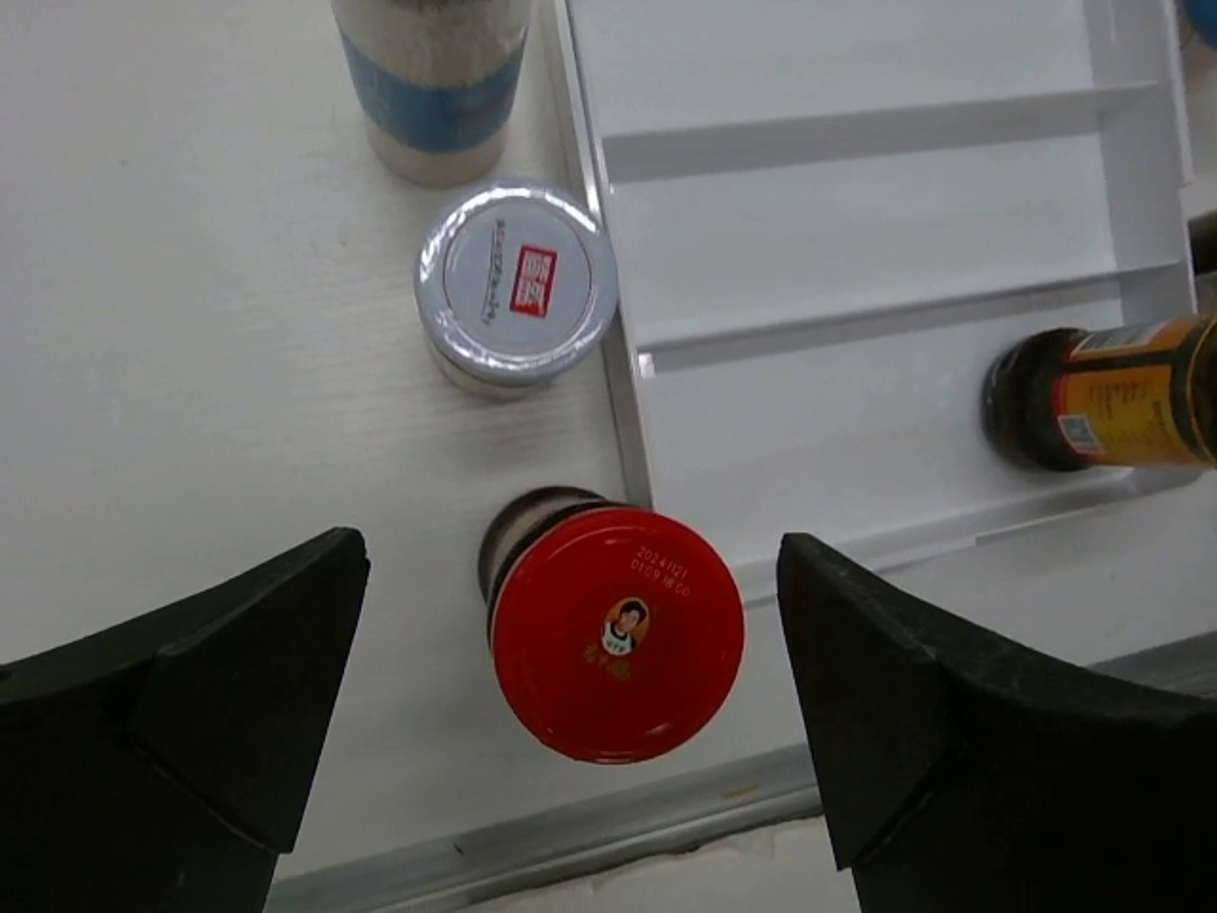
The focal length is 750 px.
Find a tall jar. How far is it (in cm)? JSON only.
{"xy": [432, 65], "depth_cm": 20.9}
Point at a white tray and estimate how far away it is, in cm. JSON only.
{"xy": [850, 194], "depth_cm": 33.8}
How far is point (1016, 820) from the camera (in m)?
0.06
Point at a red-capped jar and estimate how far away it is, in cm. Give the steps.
Pixel: (615, 603)
Edge pixels: (491, 642), (741, 599)
Size in pixels = sqrt((741 - 491)**2 + (642 - 599)**2) = 254 px
Physical size ~ 6.5 cm
Distance = focal length * physical size / size in pixels = 750 * 6.5 / 254 = 19.2 cm
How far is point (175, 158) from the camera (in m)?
0.29
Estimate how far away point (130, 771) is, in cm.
7.7
